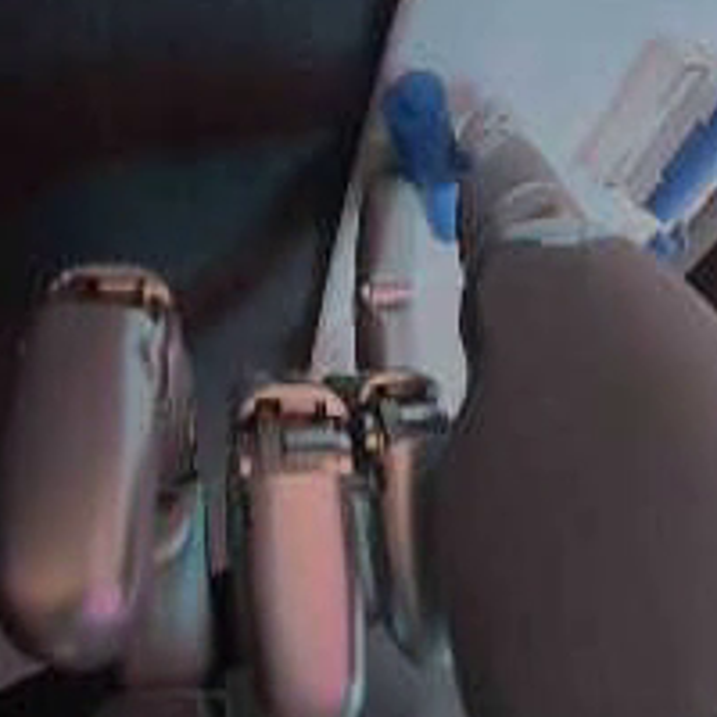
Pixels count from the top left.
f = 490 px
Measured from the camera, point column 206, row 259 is 126 millimetres away.
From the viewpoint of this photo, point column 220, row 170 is 106 millimetres away.
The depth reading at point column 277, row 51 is 89 millimetres.
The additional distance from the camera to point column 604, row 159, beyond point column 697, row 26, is 39 millimetres.
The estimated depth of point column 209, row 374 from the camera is 170 millimetres.
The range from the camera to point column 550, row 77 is 125 millimetres.
